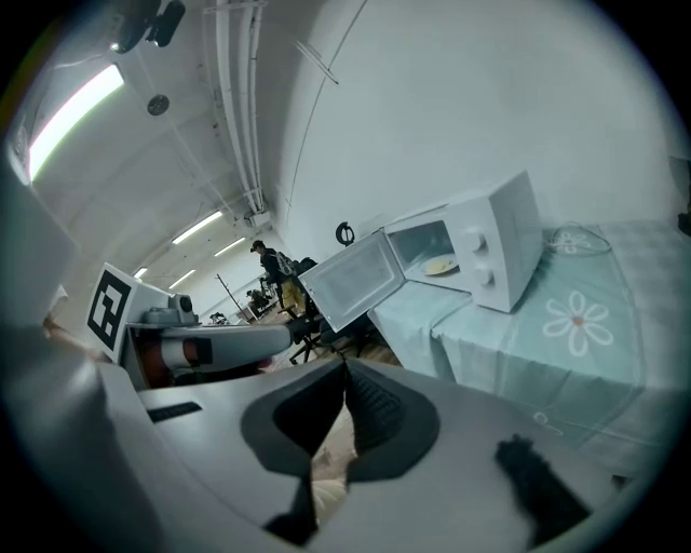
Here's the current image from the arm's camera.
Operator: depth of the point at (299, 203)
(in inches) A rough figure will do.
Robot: 88 inches from the camera.
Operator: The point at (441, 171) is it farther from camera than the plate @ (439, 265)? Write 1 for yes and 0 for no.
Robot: 1
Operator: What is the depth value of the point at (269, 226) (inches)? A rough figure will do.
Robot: About 183 inches.
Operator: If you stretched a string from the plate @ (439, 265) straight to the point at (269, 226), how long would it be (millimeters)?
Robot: That's roughly 5147 millimeters.
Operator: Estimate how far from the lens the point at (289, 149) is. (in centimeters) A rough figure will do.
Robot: Roughly 159 centimeters.
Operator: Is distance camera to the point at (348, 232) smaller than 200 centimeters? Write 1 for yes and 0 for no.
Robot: 1
